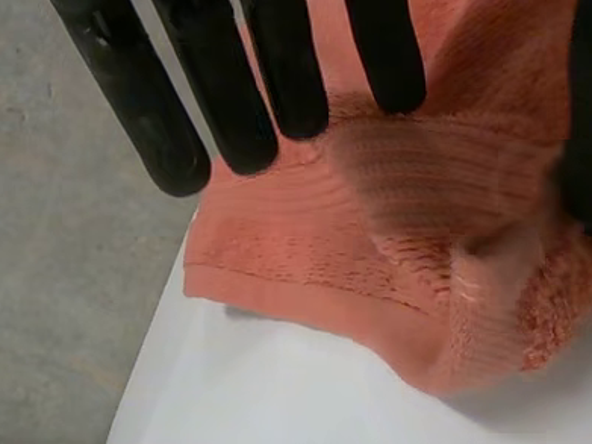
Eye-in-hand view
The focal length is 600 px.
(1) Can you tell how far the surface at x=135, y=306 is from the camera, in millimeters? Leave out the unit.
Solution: 575
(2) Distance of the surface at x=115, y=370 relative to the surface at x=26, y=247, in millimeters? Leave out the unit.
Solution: 140
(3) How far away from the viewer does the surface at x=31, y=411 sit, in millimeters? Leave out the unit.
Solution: 561
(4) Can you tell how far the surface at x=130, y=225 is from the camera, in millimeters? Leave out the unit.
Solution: 564
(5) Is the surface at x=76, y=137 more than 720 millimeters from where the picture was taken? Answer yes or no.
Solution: No.
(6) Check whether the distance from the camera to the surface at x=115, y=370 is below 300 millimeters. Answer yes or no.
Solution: No.
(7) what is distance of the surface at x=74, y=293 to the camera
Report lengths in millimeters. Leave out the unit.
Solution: 557
